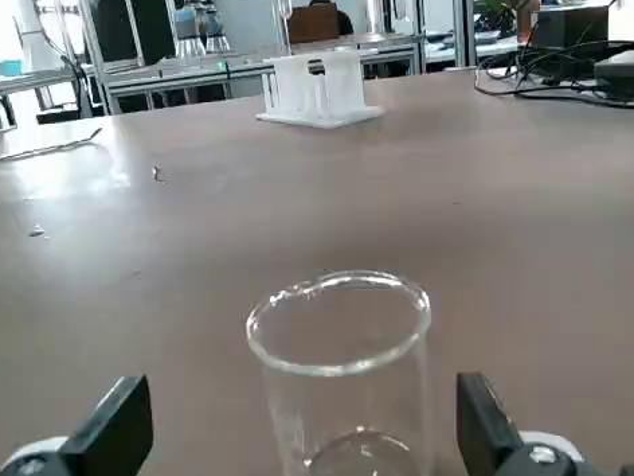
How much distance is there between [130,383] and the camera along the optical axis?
0.14m

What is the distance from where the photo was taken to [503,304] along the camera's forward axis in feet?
0.80

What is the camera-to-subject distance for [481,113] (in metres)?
0.72

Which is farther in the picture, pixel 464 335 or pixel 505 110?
pixel 505 110

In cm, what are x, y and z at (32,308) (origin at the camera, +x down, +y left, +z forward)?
(4.1, 16.5, 30.9)

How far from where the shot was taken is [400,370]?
209mm

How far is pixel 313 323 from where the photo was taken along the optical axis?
0.834 feet

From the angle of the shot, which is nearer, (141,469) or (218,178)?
(141,469)

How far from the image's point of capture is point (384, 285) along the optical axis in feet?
0.91

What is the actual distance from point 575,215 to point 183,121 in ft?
2.73

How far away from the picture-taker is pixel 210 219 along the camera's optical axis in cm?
42.6

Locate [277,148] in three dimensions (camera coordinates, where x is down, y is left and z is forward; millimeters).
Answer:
(-116, 51, 670)

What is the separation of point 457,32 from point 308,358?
1.14 metres

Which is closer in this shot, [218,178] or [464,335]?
[464,335]

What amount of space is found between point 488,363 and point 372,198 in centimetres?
23.5

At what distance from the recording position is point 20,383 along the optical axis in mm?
237

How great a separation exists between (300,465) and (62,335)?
16.4cm

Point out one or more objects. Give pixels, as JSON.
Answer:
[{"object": "clear glass beaker", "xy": [341, 401]}]
